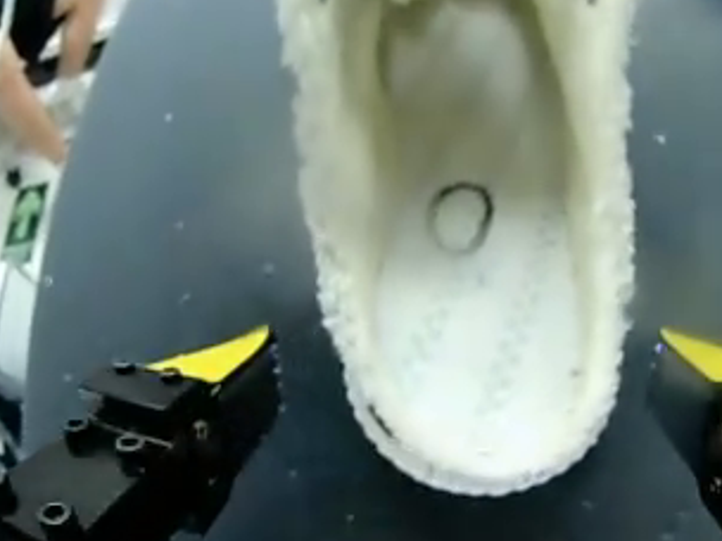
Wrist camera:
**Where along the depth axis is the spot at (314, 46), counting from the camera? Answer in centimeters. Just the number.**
11.3

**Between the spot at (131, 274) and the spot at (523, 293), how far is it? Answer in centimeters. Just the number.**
14.5

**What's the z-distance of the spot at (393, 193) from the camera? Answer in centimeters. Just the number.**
17.3

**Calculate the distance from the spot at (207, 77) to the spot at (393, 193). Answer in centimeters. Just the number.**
13.8

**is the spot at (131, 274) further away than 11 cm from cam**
yes

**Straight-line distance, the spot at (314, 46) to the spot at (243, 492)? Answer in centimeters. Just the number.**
12.7

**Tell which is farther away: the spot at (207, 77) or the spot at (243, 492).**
spot at (207, 77)

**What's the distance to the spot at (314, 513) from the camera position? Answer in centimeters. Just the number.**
13.6

